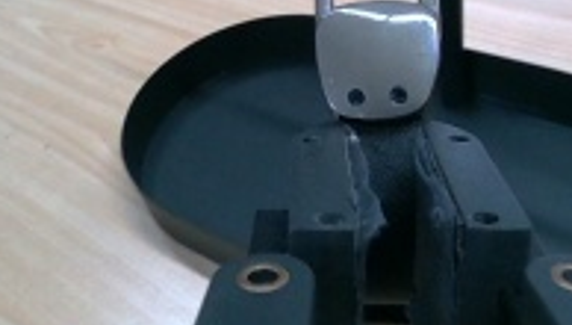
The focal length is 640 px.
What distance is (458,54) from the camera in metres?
0.314

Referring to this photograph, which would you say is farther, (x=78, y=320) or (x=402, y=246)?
(x=78, y=320)

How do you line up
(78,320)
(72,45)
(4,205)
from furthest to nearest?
(72,45) > (4,205) > (78,320)

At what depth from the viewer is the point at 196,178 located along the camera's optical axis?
34.3 centimetres

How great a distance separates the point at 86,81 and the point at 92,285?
163 mm

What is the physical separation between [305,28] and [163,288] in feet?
0.560

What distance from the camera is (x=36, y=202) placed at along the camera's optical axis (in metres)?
0.353

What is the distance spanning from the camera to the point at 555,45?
368 mm

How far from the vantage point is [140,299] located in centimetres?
29.8

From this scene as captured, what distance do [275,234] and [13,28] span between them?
1.495 feet

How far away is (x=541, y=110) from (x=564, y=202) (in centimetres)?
5.8

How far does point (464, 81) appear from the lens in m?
0.332

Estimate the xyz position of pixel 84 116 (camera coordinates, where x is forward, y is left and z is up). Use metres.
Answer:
(0.397, 0.122, 0.028)

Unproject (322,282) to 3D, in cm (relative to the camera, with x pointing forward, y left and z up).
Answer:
(8.0, -0.5, -1.5)

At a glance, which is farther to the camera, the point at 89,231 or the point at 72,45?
the point at 72,45

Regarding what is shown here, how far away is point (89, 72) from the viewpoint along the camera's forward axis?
0.428 meters

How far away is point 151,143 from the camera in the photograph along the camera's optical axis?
36.1 cm

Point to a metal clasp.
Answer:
[375, 28]
